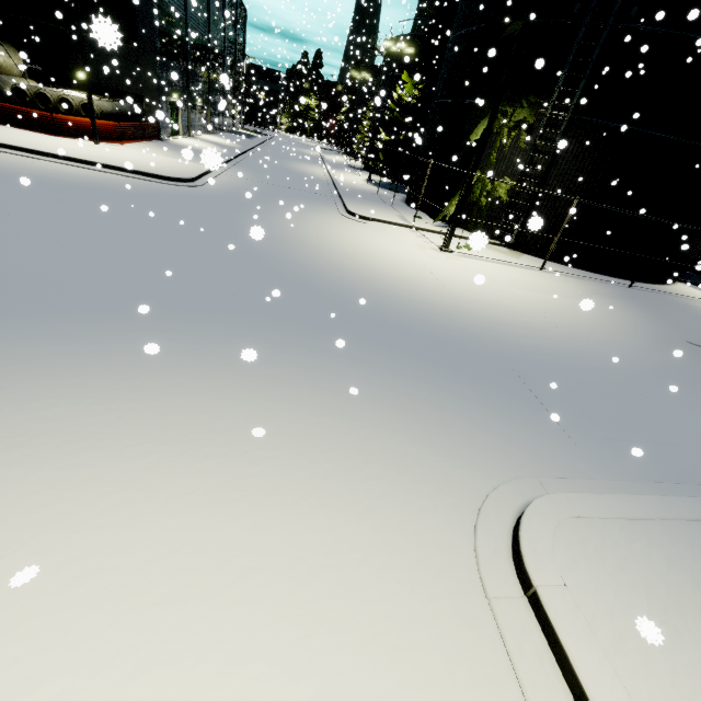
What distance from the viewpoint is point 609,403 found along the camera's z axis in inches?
283

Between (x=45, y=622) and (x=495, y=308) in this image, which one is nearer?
(x=45, y=622)

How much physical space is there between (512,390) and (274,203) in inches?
557

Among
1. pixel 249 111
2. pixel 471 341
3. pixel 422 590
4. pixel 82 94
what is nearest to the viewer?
pixel 422 590

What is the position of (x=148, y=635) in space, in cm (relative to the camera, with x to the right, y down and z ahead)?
(-154, 218, 267)

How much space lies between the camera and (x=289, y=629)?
289cm

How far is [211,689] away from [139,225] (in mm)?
11123

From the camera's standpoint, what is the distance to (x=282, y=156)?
119 ft

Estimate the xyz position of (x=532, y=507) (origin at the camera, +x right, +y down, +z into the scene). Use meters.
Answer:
(2.15, 1.85, 4.12)

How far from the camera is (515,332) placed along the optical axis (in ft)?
30.7

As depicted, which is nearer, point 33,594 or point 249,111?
point 33,594

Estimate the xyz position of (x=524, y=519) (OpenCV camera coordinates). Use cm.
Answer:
(196, 191, 395)

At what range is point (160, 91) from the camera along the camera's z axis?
2452 cm

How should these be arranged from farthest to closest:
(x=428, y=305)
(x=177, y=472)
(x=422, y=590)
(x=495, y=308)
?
(x=495, y=308), (x=428, y=305), (x=177, y=472), (x=422, y=590)

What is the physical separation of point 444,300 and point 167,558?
900 cm

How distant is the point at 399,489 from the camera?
4.30 m

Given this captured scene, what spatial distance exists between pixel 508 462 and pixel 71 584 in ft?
16.7

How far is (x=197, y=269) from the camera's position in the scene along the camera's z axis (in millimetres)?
8445

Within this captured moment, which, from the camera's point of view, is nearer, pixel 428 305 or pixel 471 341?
pixel 471 341

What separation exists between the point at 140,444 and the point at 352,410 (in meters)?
2.78

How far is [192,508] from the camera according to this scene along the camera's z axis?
3559mm

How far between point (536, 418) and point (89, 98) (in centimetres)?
2356

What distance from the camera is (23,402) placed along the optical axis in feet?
13.8
